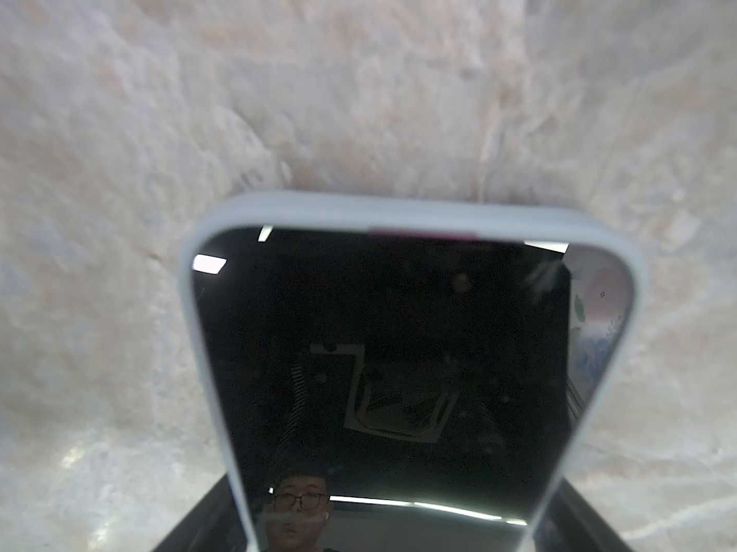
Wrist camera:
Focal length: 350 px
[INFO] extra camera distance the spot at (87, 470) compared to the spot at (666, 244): 4.0 cm
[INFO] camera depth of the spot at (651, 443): 8.4 cm
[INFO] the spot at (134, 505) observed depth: 10.7 cm
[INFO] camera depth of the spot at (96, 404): 8.8 cm
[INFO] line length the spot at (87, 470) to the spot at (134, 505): 1.8 cm
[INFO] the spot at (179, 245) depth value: 6.6 cm
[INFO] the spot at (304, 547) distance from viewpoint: 9.2 cm
